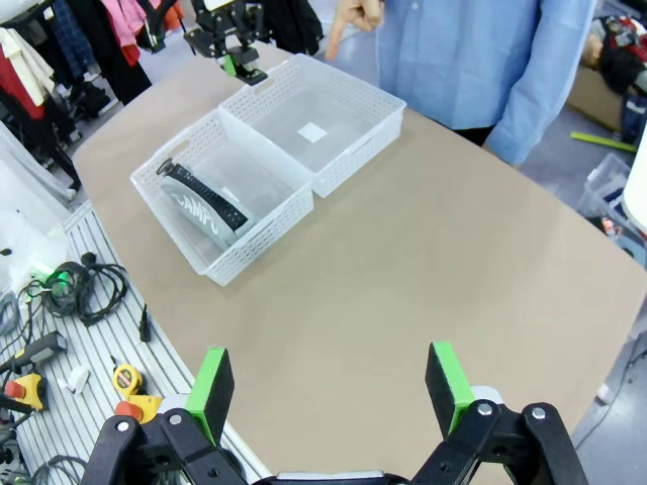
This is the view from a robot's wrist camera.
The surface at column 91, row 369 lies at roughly 664 millimetres from the camera.
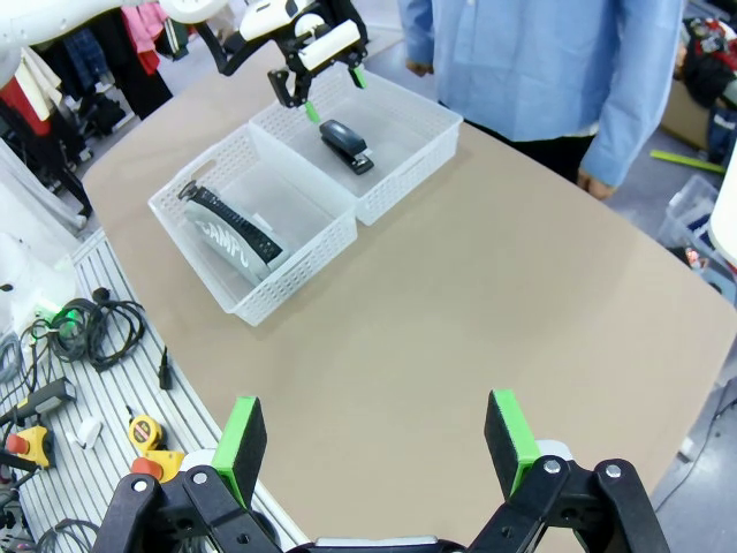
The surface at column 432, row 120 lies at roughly 623 millimetres from the camera.
